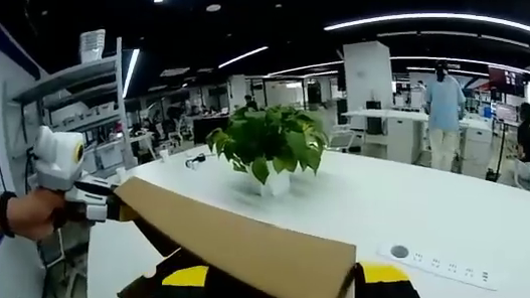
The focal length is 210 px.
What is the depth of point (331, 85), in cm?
546.3
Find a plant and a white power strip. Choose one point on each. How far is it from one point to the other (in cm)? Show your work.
Plant: pixel (284, 136), depth ≈ 58.7 cm
White power strip: pixel (419, 258), depth ≈ 34.3 cm
Difference across the image ≈ 39.1 cm
Depth difference = 58.7 - 34.3 = 24.4 cm
Straight-line distance = √(difference across the image² + depth difference²) = √(39.1² + 24.4²) = 46.1 cm
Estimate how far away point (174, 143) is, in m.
4.868
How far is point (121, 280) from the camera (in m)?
0.332
